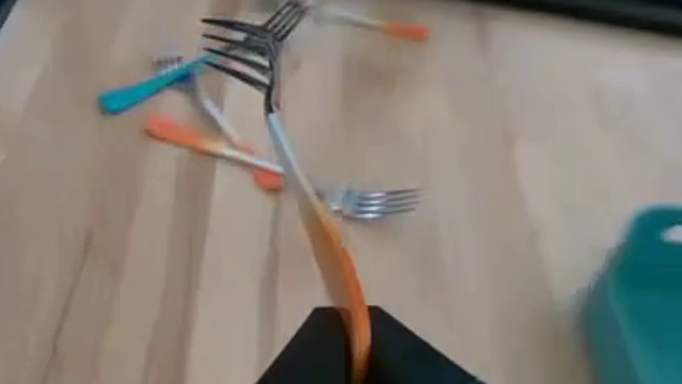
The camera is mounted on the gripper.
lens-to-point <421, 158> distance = 47 cm
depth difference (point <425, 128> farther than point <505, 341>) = 12 cm
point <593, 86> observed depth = 59 cm
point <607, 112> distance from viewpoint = 57 cm
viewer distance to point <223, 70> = 49 cm
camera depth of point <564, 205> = 47 cm
